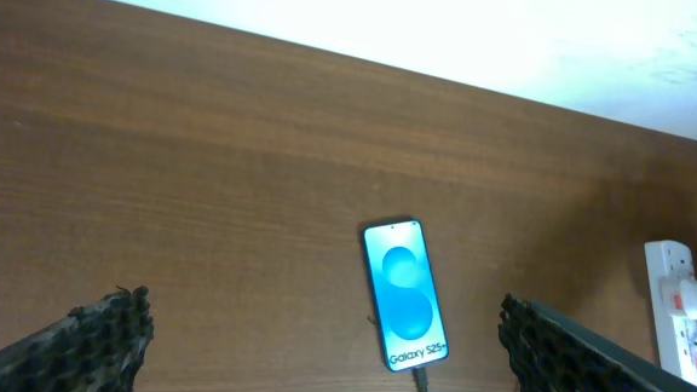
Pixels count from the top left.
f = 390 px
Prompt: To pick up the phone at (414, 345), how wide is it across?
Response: The phone at (414, 345) measures 7.3 cm across.

